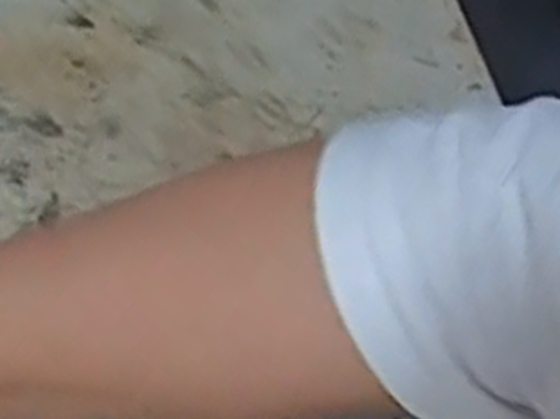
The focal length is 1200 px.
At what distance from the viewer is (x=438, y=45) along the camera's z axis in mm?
693

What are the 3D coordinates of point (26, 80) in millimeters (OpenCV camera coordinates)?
(-142, -73, 671)

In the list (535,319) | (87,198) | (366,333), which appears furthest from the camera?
(87,198)

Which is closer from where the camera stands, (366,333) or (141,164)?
(366,333)

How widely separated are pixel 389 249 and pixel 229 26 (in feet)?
1.415

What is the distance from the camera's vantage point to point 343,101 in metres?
0.662

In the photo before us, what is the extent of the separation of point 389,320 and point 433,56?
41.7 centimetres

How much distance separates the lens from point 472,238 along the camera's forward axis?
0.921ft

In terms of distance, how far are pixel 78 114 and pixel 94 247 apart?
0.351 m

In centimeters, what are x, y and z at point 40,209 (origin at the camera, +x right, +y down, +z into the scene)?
(-12.2, 0.0, 61.1)

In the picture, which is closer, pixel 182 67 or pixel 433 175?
pixel 433 175

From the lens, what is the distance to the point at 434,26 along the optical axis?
2.307ft

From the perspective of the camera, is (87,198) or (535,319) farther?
(87,198)

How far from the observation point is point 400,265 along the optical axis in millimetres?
287

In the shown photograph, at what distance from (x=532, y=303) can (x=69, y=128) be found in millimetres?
419

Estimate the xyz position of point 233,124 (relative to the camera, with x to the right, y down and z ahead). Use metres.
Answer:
(-0.025, -0.045, 0.642)

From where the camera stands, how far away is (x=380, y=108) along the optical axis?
658mm

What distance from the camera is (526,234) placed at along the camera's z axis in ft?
0.901

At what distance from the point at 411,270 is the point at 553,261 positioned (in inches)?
1.39

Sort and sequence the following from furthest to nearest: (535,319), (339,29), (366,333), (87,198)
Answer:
1. (339,29)
2. (87,198)
3. (366,333)
4. (535,319)

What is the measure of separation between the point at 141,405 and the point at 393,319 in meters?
0.079

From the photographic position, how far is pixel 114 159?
63.0 cm

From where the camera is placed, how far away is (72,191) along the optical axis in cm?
61.7
